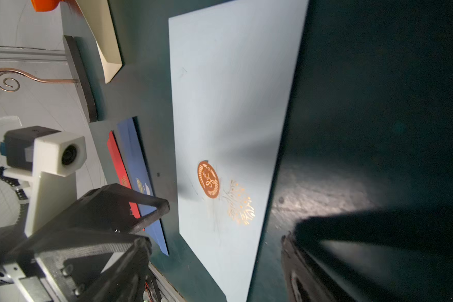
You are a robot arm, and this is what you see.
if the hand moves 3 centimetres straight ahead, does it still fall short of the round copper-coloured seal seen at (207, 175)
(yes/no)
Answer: yes
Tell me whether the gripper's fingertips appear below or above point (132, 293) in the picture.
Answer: The gripper's fingertips appear above point (132, 293) in the picture.
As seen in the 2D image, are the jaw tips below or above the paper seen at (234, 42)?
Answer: The jaw tips appear below the paper seen at (234, 42) in the 2D image.
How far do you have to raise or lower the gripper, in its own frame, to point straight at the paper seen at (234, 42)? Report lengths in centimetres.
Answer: The gripper should go 9.6 centimetres up.
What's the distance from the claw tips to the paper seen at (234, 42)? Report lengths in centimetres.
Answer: The paper seen at (234, 42) is 10.9 centimetres away.
